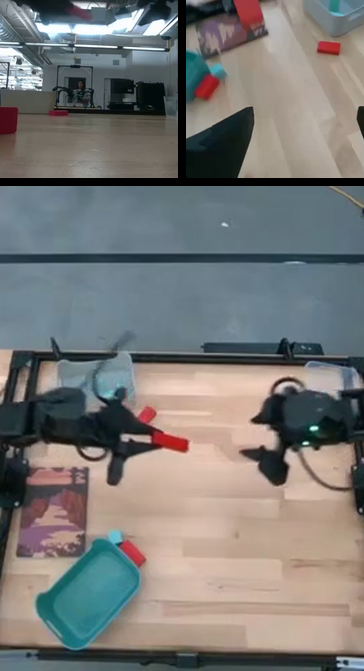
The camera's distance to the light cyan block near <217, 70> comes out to 43.7 cm.
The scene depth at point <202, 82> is 42.8 cm.
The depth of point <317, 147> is 33.8 cm.
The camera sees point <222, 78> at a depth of 45.9 cm.
